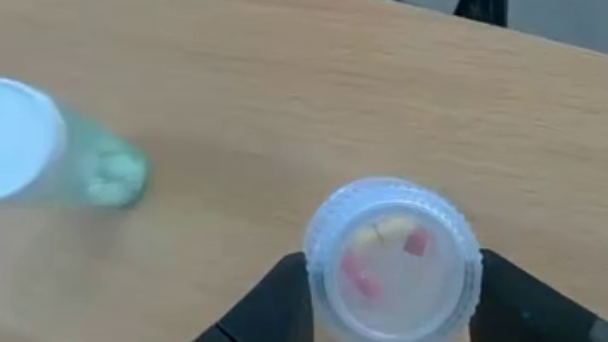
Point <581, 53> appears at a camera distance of 6.9in.
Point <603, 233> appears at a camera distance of 6.6in.
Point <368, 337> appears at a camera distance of 3.9in.
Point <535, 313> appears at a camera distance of 2.9in.
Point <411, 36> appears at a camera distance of 7.2in.
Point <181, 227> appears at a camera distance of 7.0in.
